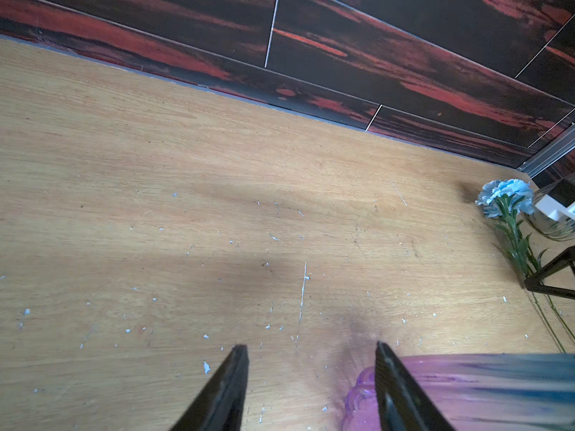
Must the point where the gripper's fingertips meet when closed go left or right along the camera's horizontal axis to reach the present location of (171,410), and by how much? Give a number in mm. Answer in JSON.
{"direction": "left", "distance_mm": 86}

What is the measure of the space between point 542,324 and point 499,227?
159 mm

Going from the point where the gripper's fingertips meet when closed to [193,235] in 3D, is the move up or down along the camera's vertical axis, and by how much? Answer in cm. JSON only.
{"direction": "up", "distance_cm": 3.3}

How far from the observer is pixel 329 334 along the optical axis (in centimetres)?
22.4

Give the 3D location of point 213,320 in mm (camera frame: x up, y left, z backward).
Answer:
(-83, 61, -207)

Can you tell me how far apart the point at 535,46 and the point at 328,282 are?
1.715ft

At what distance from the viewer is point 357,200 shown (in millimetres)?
343

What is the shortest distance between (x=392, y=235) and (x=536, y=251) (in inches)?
12.27

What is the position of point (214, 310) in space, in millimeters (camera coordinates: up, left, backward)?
(-76, 61, -212)

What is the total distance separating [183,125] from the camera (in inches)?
13.11

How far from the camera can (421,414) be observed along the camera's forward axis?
59mm

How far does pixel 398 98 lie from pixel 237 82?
0.288m

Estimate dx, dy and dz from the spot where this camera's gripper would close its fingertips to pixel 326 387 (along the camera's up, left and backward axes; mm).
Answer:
(-84, -25, -105)

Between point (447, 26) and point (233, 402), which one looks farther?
point (447, 26)

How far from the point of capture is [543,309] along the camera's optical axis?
1.066 feet

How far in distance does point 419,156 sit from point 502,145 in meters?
0.276

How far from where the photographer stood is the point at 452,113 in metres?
0.471

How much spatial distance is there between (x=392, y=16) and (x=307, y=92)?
15.6 centimetres

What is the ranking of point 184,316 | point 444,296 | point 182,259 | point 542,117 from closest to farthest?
point 184,316 → point 182,259 → point 444,296 → point 542,117

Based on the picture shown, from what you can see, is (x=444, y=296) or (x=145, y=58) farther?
(x=145, y=58)

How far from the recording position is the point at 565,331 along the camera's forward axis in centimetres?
31.0

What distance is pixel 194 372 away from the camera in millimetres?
184

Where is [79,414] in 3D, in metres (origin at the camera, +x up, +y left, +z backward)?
(-0.116, 0.128, -0.159)

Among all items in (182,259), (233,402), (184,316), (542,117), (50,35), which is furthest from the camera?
(542,117)

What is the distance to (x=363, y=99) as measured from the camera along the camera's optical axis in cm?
43.4

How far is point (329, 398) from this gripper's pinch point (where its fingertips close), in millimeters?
138

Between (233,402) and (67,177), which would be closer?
(233,402)
